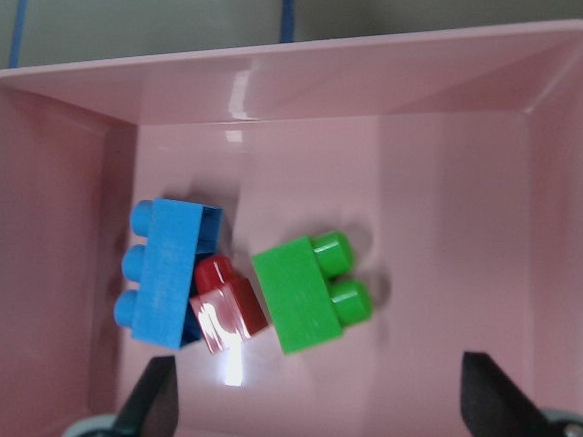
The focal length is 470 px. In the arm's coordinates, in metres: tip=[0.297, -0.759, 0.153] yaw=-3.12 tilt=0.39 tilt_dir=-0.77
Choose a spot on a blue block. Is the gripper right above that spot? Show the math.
Blue block: at (181, 230)
Spot straight below the gripper: (361, 324)
Gap right in the picture ≈ -0.113 m
Gap up in the picture ≈ 0.059 m
Picture right, in the arm's axes = (cos(yaw), sin(yaw)) = (cos(-3.12), sin(-3.12)) = (-1.000, -0.022)
Picture up, in the arm's axes = (-sin(yaw), cos(yaw)) = (0.022, -1.000)
Move = gap right · picture right + gap up · picture up = -0.113 · (-1.000, -0.022) + 0.059 · (0.022, -1.000) = (0.114, -0.057) m
Goal = tip + move = (0.297, -0.759) + (0.114, -0.057) = (0.411, -0.816) m
Distance to move = √(0.114² + (-0.057)²) = 0.127 m
Lined up (within 0.02 m)? 0.127 ≥ 0.02, so no
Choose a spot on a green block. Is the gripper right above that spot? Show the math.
Green block: at (312, 308)
Spot straight below the gripper: (361, 324)
Gap right in the picture ≈ -0.028 m
Gap up in the picture ≈ 0.010 m
Picture right, in the arm's axes = (cos(yaw), sin(yaw)) = (cos(-3.12), sin(-3.12)) = (-1.000, -0.022)
Picture up, in the arm's axes = (-sin(yaw), cos(yaw)) = (0.022, -1.000)
Move = gap right · picture right + gap up · picture up = -0.028 · (-1.000, -0.022) + 0.010 · (0.022, -1.000) = (0.028, -0.009) m
Goal = tip + move = (0.297, -0.759) + (0.028, -0.009) = (0.325, -0.768) m
Distance to move = √(0.028² + (-0.009)²) = 0.029 m
Lined up (within 0.02 m)? 0.029 ≥ 0.02, so no
